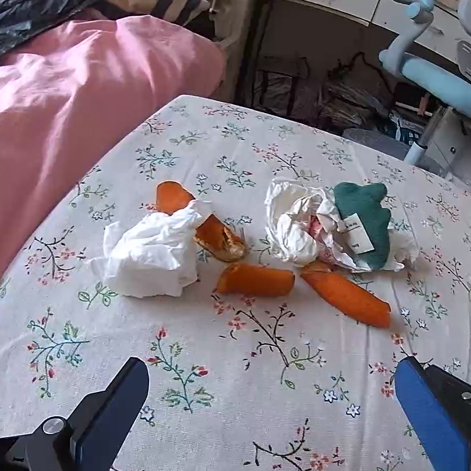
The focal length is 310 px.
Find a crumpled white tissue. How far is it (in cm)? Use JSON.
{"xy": [152, 256], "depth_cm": 16.0}
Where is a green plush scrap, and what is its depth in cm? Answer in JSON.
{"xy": [367, 221], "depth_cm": 22.7}
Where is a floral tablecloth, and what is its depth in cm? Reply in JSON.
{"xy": [272, 400], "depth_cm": 17.3}
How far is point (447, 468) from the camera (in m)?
0.064
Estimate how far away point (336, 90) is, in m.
1.248
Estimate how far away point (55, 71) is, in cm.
27.3
